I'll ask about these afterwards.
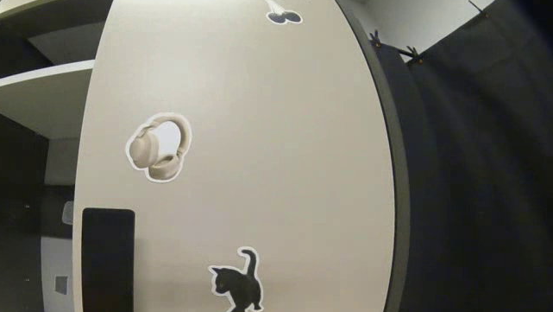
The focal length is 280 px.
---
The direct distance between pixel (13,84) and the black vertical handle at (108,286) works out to 34.6cm.
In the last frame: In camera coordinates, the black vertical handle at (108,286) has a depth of 11.1cm.
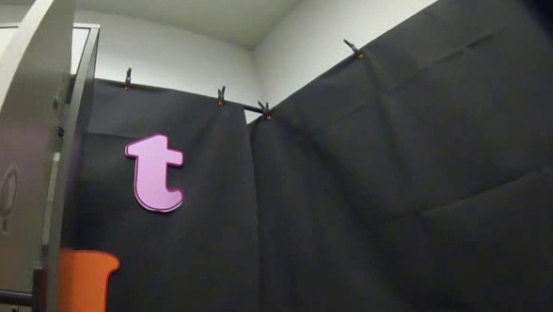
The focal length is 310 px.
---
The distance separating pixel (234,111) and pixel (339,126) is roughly 45.6cm.
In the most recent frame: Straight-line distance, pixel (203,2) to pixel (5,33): 179.9cm.
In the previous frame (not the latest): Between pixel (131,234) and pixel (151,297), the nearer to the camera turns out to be pixel (131,234).
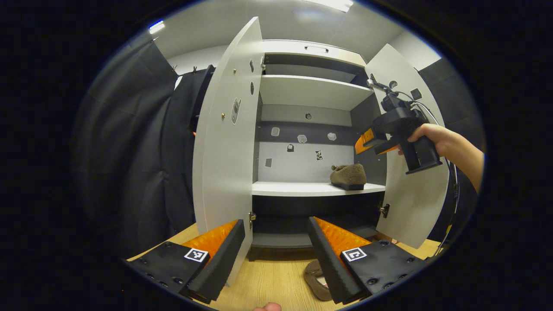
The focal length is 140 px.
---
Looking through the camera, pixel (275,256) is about 41.8cm away.
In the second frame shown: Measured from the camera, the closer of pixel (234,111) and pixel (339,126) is pixel (339,126).
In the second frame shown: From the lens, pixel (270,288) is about 81.4cm away.
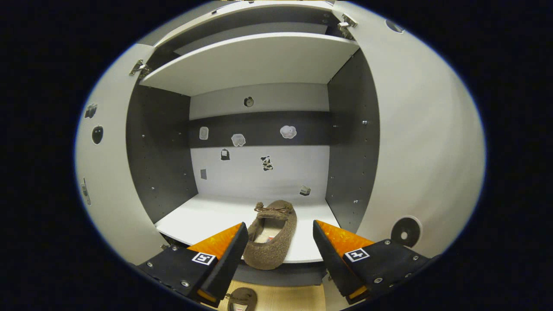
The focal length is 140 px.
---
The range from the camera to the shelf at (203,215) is 34.6cm.
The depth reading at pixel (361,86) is 16.7cm.
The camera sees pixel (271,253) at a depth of 16.3cm.
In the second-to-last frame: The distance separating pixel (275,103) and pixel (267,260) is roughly 85.4cm.
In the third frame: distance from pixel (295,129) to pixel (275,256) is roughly 69.2cm
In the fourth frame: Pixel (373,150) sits 16.4cm from the camera.
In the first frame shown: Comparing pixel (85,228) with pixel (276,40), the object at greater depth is pixel (276,40).
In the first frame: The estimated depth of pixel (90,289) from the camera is 10.7cm.
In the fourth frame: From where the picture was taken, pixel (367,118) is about 17.3cm away.
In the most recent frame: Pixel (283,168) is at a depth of 45.1cm.
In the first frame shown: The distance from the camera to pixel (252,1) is 25.9cm.
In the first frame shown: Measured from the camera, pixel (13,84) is 23.1cm away.
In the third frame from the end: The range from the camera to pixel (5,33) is 34.6cm.
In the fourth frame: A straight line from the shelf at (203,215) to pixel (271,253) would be 28.7cm long.
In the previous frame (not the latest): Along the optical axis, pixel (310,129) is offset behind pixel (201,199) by 57.3cm.
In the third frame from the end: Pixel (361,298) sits 64.0cm from the camera.
